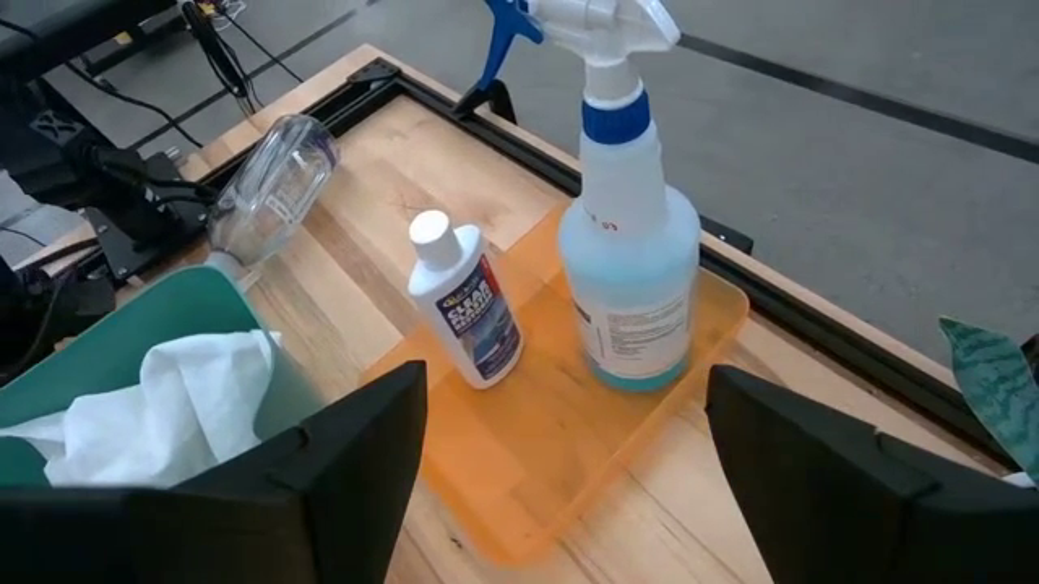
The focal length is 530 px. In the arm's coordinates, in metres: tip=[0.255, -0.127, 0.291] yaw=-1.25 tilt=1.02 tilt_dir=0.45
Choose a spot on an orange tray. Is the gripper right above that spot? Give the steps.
Orange tray: at (651, 424)
Spot straight below the gripper: below the picture
Offset right in the picture ≈ 0.030 m
Offset up in the picture ≈ 0.107 m
Picture right, in the arm's axes = (cos(yaw), sin(yaw)) = (cos(-1.25), sin(-1.25)) = (0.315, -0.949)
Picture up, in the arm's axes = (-sin(yaw), cos(yaw)) = (0.949, 0.315)
Move = offset right * picture right + offset up * picture up = 0.030 * (0.315, -0.949) + 0.107 * (0.949, 0.315) = (0.111, 0.005) m
Goal = tip + move = (0.255, -0.127) + (0.111, 0.005) = (0.366, -0.122) m
Distance to move = sqrt(0.111^2 + 0.005^2) = 0.111 m
Lined up (within 0.02 m)? 0.111 >= 0.02, so no
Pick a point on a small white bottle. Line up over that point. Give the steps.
Small white bottle: at (463, 300)
Spot straight below the gripper: below the picture
Offset right in the picture ≈ -0.087 m
Offset up in the picture ≈ 0.162 m
Picture right, in the arm's axes = (cos(yaw), sin(yaw)) = (cos(-1.25), sin(-1.25)) = (0.315, -0.949)
Picture up, in the arm's axes = (-sin(yaw), cos(yaw)) = (0.949, 0.315)
Move = offset right * picture right + offset up * picture up = -0.087 * (0.315, -0.949) + 0.162 * (0.949, 0.315) = (0.126, 0.134) m
Goal = tip + move = (0.255, -0.127) + (0.126, 0.134) = (0.381, 0.007) m
Distance to move = sqrt(0.126^2 + 0.134^2) = 0.184 m
Lined up already (within 0.02 m)? 0.184 >= 0.02, so no
